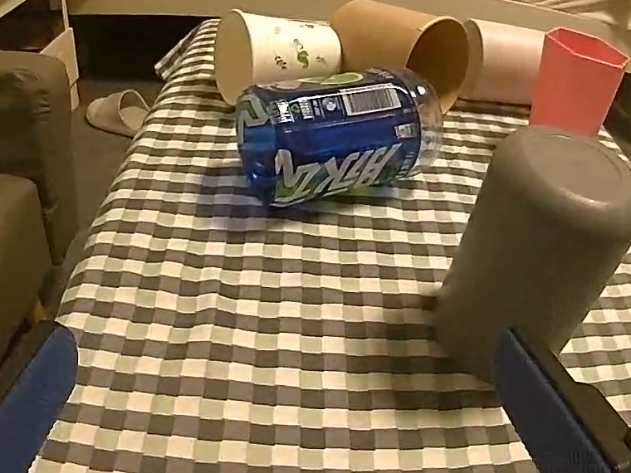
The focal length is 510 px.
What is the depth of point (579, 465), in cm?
6.6
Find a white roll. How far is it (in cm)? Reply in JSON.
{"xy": [506, 60], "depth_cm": 38.5}
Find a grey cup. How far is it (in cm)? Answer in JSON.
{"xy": [537, 250], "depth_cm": 16.8}
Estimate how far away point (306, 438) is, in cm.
18.6
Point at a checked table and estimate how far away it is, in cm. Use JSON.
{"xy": [301, 412], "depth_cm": 19.7}
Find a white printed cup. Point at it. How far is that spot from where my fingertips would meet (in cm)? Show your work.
Where the fingertips would meet: pixel (281, 316), depth ~ 13.1 cm
White printed cup: pixel (276, 47), depth ~ 35.2 cm
Ahead = object depth - fingertip depth = 35.2 - 13.1 = 22.1 cm
Right of the fingertips ~ -0.4 cm
Down from the fingertips ~ -13.0 cm
Distance = sqrt(ahead**2 + right**2 + down**2) = sqrt(22.1**2 + (-0.4)**2 + (-13.0)**2) = 25.6 cm
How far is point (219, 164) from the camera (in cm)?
32.6
